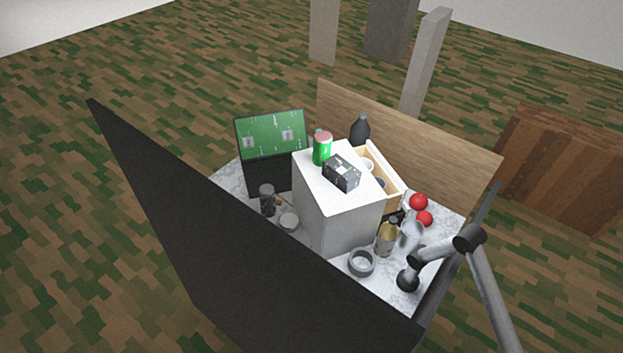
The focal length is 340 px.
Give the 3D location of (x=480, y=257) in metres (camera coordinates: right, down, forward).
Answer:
(0.427, 0.204, 0.860)

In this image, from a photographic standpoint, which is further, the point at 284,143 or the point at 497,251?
the point at 497,251

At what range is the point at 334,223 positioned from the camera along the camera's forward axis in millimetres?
1121

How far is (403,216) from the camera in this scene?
1.333 metres

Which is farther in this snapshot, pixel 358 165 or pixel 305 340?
pixel 358 165

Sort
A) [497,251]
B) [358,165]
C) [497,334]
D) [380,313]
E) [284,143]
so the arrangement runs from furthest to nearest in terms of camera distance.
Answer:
1. [497,251]
2. [284,143]
3. [358,165]
4. [497,334]
5. [380,313]

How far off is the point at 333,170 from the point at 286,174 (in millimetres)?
485

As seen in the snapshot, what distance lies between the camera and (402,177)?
1.980 meters

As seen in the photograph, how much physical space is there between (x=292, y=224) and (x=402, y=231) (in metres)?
0.423

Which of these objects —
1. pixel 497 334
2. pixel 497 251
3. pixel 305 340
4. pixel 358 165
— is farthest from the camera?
pixel 497 251

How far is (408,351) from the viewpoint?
61.6 centimetres

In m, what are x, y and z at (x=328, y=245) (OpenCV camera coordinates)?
(0.059, 0.245, 1.210)

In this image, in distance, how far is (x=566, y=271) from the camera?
2.270 metres

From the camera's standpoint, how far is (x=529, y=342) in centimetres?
194.8

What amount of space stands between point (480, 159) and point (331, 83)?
871 mm

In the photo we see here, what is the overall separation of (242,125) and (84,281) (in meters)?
1.489

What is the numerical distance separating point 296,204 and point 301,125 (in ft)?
1.442

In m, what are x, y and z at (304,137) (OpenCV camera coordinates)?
(-0.034, -0.194, 1.672)

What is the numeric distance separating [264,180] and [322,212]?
52.7cm

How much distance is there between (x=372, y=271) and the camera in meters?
1.238

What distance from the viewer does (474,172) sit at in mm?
1662

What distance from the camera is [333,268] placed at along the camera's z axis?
64.0 centimetres

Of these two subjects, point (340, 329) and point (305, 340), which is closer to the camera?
point (340, 329)
